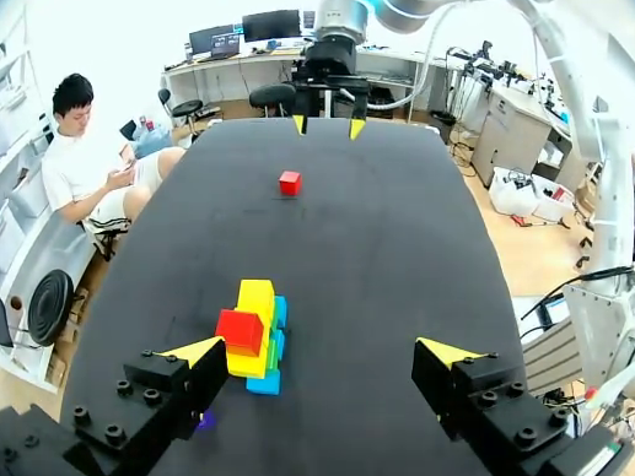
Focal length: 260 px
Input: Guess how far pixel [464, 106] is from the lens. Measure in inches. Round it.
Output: roughly 82 inches
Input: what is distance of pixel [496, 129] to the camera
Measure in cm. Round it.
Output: roughly 150 centimetres
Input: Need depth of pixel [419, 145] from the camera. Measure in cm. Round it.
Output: roughly 60 centimetres
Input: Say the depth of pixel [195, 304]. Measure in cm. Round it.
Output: roughly 32 centimetres
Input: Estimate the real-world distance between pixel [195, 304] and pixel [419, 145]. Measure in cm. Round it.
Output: roughly 61 centimetres
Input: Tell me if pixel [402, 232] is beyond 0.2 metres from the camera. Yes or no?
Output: yes
